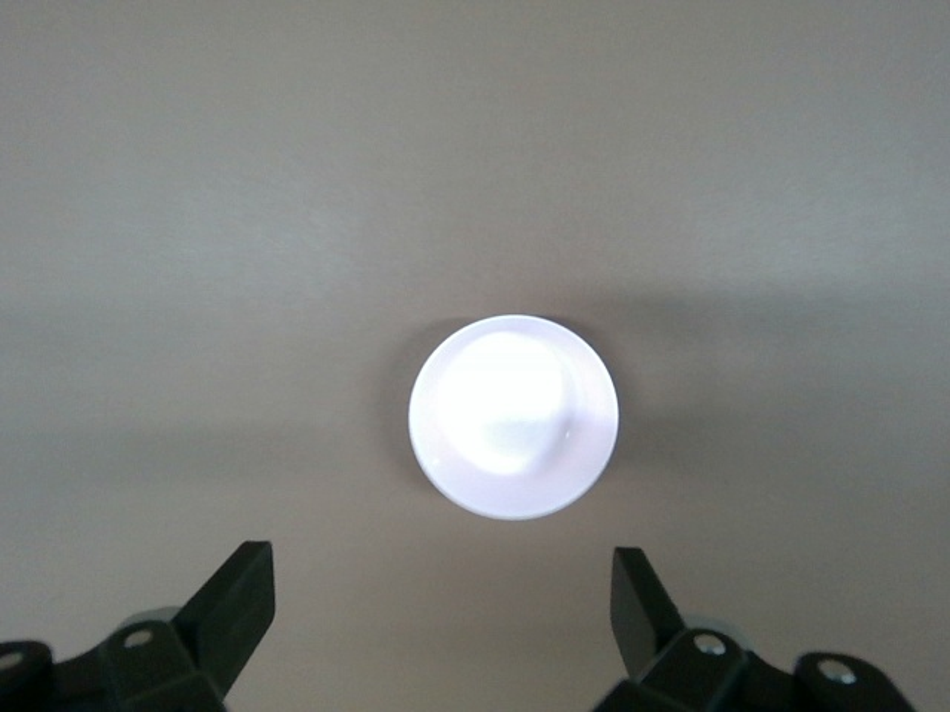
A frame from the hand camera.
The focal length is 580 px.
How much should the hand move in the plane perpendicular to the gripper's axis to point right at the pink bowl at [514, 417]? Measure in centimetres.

Right by 3.2cm / up by 0.8cm

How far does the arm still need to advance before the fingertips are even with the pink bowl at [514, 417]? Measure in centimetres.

Approx. 21.0cm

